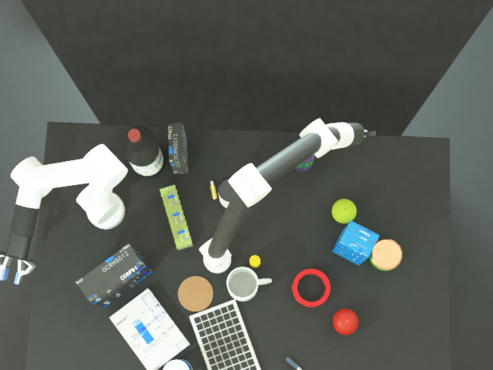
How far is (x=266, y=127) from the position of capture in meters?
3.147

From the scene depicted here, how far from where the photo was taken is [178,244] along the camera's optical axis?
2.231 m

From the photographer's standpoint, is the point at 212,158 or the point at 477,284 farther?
the point at 477,284

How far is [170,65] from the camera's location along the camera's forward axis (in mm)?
2506

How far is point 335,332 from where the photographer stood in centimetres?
222.7

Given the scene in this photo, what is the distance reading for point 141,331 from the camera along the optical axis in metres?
2.193

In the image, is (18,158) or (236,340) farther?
(18,158)

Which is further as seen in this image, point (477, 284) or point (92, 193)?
point (477, 284)

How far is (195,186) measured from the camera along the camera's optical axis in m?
2.304

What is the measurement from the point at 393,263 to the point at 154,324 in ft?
2.143

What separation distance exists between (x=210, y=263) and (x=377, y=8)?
746 millimetres

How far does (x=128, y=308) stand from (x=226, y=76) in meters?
0.801

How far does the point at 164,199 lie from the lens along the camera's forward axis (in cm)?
225.6

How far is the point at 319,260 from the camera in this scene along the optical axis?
2.264 metres

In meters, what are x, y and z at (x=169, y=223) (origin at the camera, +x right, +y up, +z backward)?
(-0.206, -0.104, -2.243)

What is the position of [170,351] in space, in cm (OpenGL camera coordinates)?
(-19.8, -43.5, -218.2)

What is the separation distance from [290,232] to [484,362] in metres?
1.190
